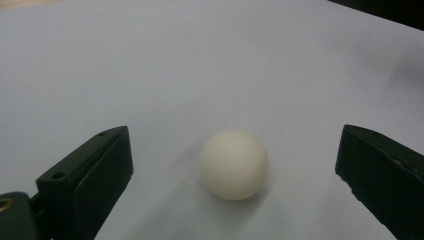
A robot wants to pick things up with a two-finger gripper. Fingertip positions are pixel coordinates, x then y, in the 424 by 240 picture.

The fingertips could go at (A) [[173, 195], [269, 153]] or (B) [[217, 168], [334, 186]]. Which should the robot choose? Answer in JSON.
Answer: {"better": "A", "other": "finger_hits_object"}

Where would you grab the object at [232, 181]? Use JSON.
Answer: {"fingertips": [[183, 159], [277, 195]]}

